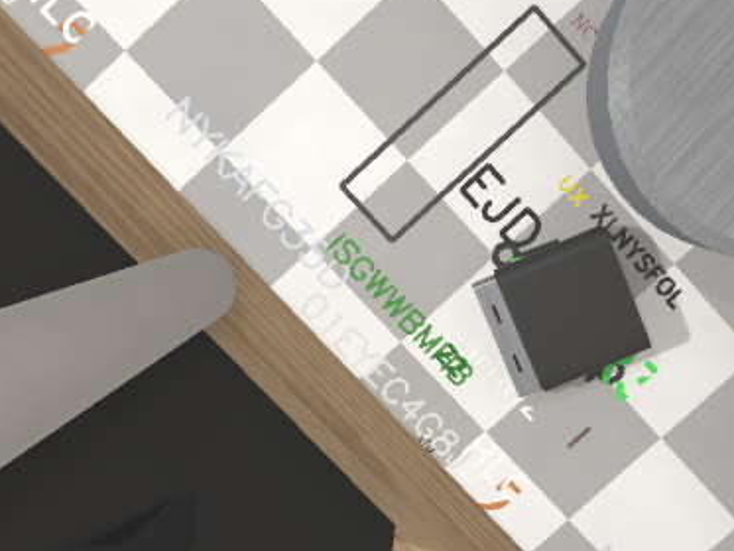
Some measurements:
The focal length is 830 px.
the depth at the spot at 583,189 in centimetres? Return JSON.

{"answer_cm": 21.9}

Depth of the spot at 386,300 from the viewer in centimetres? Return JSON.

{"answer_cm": 22.7}

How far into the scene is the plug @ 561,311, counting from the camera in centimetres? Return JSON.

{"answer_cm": 21.3}

